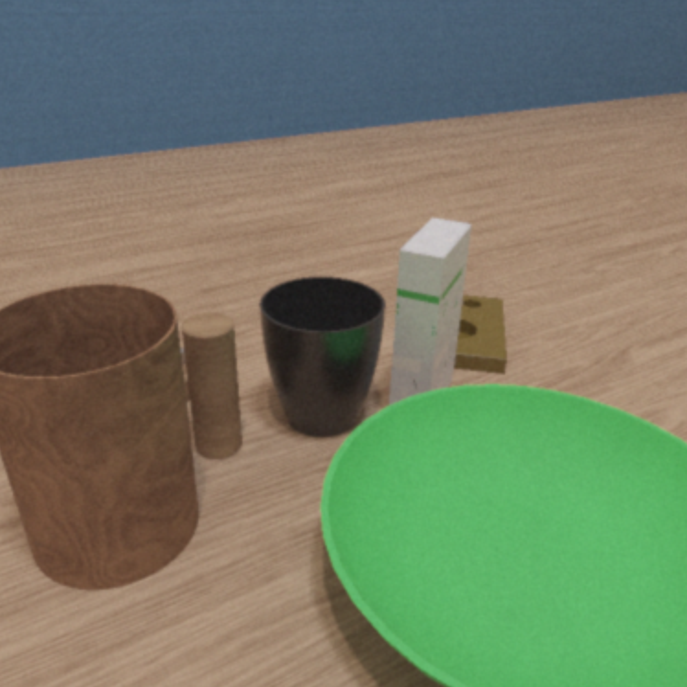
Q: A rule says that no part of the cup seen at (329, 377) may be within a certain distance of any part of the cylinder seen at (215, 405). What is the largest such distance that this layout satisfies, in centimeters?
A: 1.6
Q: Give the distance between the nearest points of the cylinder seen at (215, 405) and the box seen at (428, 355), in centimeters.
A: 8.4
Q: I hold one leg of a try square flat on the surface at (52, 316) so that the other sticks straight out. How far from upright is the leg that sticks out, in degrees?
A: 90
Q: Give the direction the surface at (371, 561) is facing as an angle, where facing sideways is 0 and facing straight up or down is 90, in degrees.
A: 51
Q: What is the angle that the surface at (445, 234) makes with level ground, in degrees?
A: 1
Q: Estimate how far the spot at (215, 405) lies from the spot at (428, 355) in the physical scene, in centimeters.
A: 11.3
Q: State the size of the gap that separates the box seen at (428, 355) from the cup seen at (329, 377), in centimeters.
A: 0.6
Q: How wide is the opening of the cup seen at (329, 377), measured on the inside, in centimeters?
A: 6.2
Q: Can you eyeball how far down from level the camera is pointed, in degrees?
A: 30
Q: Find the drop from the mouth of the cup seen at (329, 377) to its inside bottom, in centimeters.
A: 6.9
